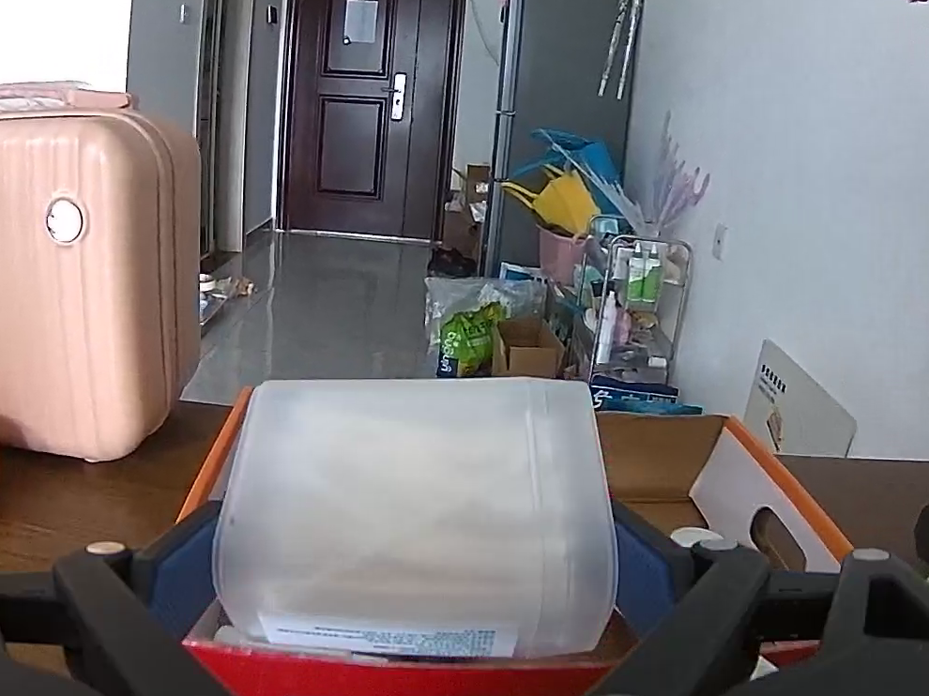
### How far apart are the cardboard box located at (738, 475) and the frosted plastic container located at (419, 512) in real space, point to point? Answer in cm.
35.6 centimeters.

### need width of the frosted plastic container
Answer in cm.
7.7 centimeters.

